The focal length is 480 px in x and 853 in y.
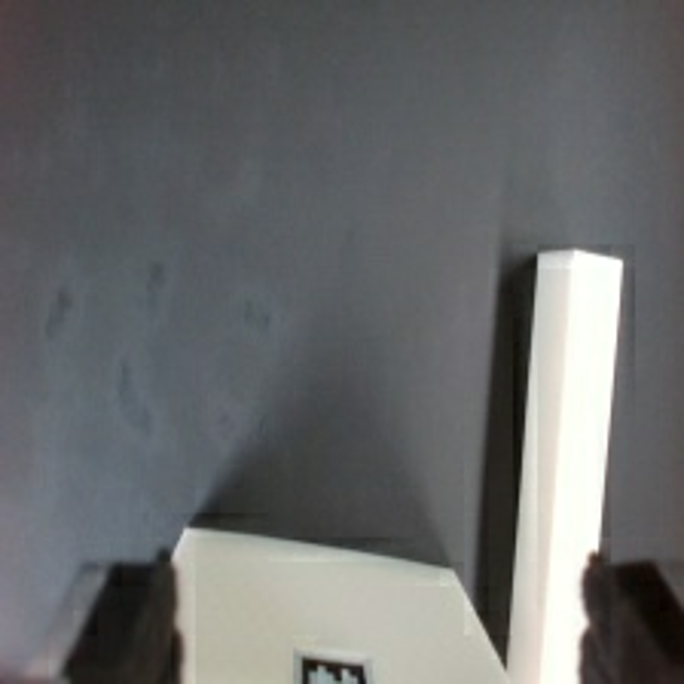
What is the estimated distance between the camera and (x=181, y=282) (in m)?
0.204

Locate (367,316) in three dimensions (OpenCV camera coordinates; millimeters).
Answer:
(9, -5, 212)

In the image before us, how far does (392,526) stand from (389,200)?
8.2cm

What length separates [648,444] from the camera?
0.227m

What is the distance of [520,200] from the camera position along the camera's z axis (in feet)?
0.711

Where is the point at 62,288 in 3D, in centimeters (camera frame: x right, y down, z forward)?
(-11.7, -1.1, 20.0)

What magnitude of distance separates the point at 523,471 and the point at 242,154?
0.484 ft

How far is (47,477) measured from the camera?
0.663ft

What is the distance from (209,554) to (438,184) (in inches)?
5.03

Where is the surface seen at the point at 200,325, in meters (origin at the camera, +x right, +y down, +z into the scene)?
(-0.063, -0.003, 0.206)

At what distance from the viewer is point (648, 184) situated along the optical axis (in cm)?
22.2

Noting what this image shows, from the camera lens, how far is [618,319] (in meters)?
0.223

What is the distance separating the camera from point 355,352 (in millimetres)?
212

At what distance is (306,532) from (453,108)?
12.4 cm

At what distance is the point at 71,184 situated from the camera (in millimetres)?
199

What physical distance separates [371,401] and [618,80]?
139 mm

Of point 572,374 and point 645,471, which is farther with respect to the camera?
point 645,471

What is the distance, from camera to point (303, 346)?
0.210 meters

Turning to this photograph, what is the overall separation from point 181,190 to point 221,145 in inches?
0.78
